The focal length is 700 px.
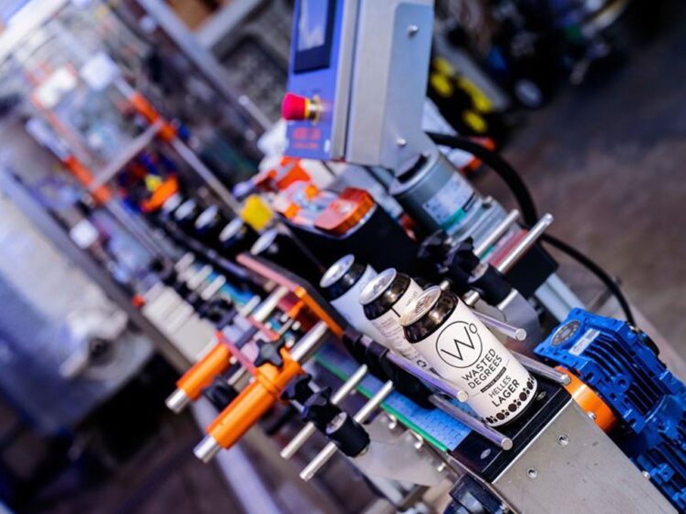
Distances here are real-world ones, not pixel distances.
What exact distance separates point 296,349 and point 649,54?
408 centimetres

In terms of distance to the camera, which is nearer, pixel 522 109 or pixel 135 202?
pixel 135 202

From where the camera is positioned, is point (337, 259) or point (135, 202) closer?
point (337, 259)

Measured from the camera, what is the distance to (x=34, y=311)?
209 inches

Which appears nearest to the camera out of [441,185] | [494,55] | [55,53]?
[441,185]

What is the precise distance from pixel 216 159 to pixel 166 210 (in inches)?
45.9

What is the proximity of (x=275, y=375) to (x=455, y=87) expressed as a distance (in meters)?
3.72

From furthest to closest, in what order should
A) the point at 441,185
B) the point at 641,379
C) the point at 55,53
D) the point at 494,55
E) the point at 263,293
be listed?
the point at 494,55, the point at 55,53, the point at 263,293, the point at 441,185, the point at 641,379

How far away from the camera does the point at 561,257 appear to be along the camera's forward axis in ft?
6.89

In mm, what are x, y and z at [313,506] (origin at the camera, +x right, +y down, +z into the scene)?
(-100, 840, 2369)

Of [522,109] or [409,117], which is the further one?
[522,109]

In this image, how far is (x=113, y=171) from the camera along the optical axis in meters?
3.51

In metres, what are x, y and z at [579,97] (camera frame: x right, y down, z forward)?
(1.58, -1.07, 4.75)

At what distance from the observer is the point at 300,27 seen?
1.66 meters

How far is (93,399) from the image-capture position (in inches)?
214

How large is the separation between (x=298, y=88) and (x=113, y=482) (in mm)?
4579

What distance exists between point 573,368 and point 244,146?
9.80 feet

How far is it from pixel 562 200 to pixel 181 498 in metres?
3.07

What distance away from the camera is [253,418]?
133 cm

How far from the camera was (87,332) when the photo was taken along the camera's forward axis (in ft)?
17.1

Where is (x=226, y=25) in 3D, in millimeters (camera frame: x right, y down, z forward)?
(-724, -1445, 4368)

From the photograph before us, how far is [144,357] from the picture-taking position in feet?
17.7

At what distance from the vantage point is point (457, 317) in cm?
89
